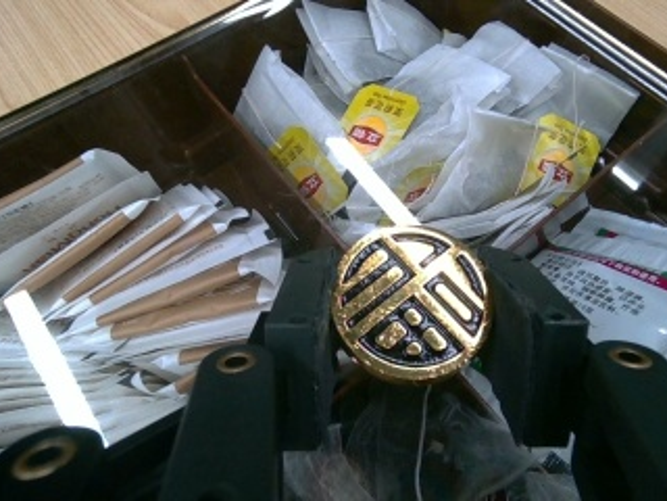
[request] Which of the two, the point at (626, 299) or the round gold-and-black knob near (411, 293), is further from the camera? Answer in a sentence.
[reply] The point at (626, 299) lies farther out.
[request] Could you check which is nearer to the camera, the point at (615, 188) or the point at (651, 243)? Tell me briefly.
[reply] The point at (651, 243).
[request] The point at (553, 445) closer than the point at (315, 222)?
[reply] yes
